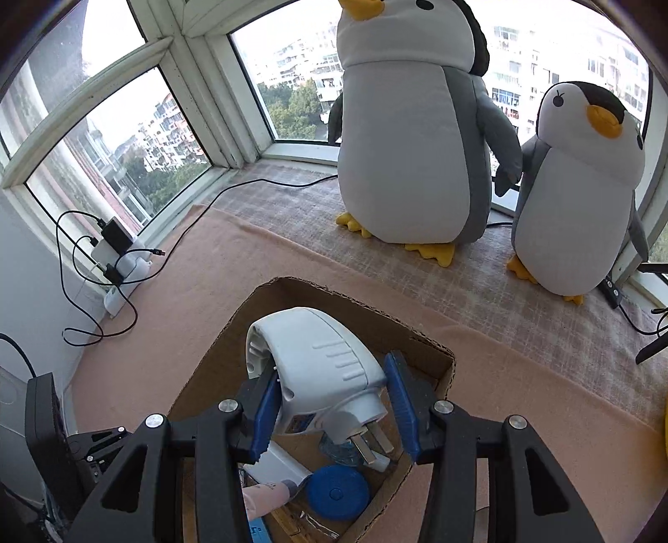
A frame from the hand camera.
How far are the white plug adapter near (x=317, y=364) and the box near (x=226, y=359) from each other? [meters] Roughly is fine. About 0.14m.
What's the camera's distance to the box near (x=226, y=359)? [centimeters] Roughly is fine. About 20cm.
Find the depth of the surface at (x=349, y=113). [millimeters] About 204mm.
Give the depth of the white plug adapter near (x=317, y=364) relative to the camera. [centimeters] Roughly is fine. About 10cm.
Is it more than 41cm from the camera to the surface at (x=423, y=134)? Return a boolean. False
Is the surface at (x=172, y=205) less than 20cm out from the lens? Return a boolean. False
